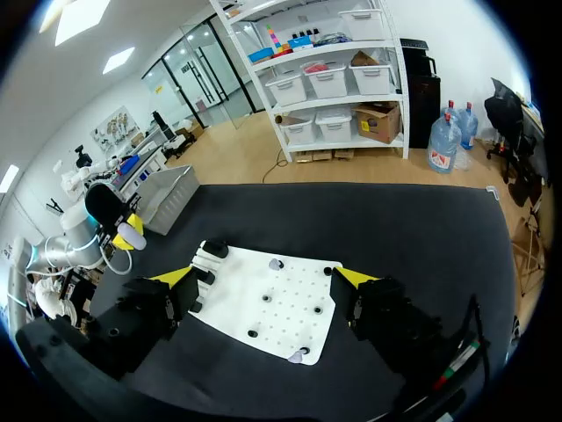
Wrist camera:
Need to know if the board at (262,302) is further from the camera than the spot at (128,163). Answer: no
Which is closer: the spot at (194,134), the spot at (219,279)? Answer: the spot at (219,279)
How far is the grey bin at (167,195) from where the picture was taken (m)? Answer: 0.47 metres
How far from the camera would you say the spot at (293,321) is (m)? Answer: 0.22 metres
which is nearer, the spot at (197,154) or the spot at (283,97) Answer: the spot at (283,97)
